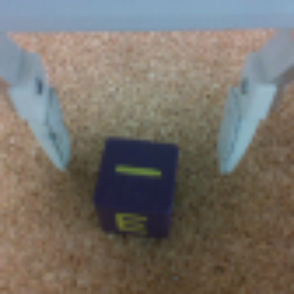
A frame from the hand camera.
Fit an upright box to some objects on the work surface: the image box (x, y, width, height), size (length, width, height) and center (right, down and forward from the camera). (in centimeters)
- dark purple cube: [94, 136, 84, 102]; [3.5, 3.4, 3.8]; [-0.5, 2.2, 17.9] cm

